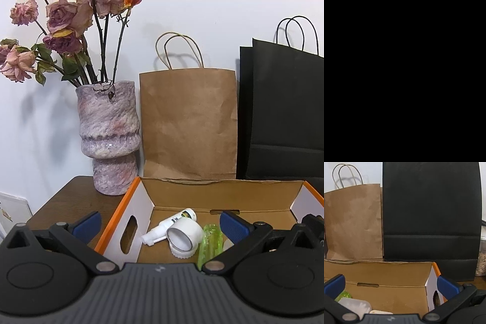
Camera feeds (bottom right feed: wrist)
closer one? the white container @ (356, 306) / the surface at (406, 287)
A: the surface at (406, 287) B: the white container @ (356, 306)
B: the white container @ (356, 306)
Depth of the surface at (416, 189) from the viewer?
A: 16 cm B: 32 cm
B: 32 cm
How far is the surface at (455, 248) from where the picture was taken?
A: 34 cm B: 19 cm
A: 34 cm
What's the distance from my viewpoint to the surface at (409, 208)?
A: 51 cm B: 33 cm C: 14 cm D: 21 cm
B: 33 cm
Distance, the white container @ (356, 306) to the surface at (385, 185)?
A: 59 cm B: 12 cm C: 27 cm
C: 27 cm
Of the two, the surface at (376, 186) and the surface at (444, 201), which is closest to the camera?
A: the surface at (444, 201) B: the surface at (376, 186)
A: the surface at (444, 201)
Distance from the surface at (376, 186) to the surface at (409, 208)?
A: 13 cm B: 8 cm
A: 13 cm
